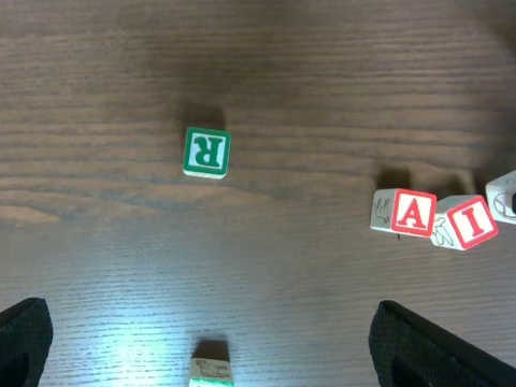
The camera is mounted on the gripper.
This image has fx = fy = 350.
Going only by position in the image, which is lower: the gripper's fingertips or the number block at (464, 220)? The gripper's fingertips.
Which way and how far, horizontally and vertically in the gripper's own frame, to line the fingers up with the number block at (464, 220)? 17.8 centimeters to the right and 5.0 centimeters down.
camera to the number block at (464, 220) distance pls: About 23.9 centimeters.
